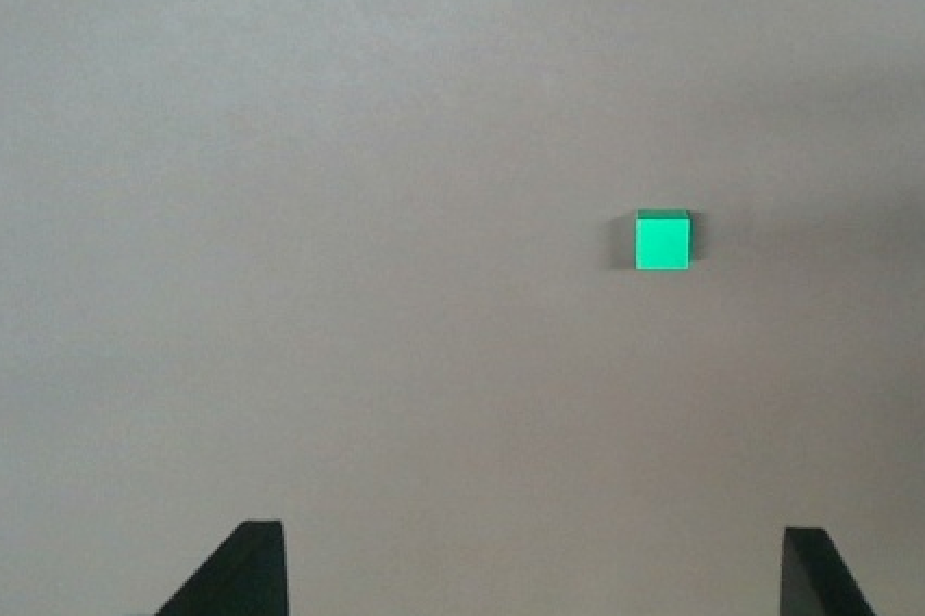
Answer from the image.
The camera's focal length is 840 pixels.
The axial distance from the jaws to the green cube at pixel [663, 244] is 0.412 metres.
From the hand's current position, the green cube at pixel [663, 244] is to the right.
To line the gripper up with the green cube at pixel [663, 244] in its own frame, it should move 0.060 metres to the right and 0.039 metres up.
